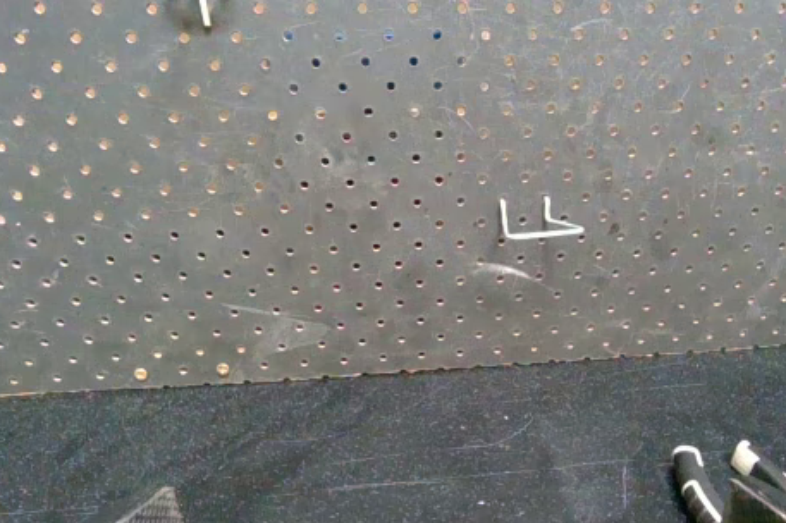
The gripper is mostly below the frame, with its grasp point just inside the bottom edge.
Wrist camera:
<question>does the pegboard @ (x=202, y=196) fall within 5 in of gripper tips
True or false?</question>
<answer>false</answer>
